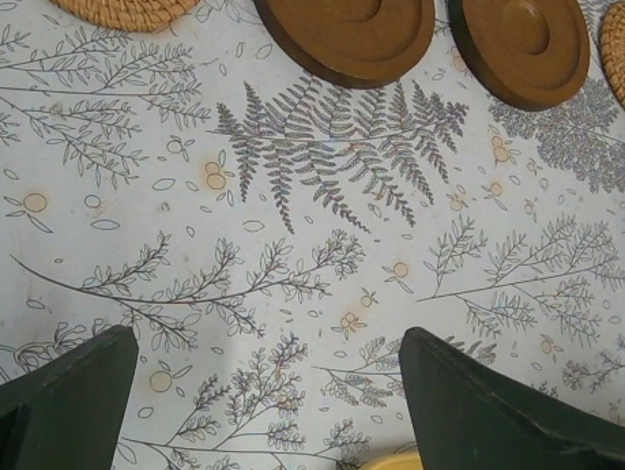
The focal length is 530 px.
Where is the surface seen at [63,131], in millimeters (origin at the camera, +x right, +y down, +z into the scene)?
(-106, -44, 221)

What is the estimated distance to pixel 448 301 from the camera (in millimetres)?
289

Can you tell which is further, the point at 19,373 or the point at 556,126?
the point at 556,126

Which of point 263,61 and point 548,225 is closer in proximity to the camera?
point 263,61

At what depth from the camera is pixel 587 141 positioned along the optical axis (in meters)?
0.369

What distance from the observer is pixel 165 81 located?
24.6cm

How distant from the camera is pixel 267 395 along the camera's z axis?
0.233 metres

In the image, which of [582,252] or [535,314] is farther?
[582,252]

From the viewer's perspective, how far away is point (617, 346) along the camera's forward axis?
0.339 m

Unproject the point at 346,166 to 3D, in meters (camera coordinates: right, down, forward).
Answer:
(0.017, -0.035, 0.279)

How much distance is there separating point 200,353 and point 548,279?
21.6 cm

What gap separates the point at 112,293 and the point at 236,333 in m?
0.056

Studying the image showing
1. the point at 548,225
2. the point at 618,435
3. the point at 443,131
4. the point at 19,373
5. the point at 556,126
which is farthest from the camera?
the point at 556,126

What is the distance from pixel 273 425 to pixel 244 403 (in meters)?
0.017

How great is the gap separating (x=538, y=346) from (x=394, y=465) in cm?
12.3

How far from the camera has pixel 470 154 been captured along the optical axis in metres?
0.319

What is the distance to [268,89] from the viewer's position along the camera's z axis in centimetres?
27.0

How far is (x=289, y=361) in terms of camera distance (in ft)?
0.791

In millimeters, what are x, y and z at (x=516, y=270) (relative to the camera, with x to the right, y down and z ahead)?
(119, 21, 316)

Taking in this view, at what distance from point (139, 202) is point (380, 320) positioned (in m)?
0.130

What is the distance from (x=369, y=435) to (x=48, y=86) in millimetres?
214

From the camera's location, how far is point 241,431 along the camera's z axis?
224 millimetres

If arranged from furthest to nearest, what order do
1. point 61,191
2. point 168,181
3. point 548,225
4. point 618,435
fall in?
1. point 548,225
2. point 168,181
3. point 61,191
4. point 618,435
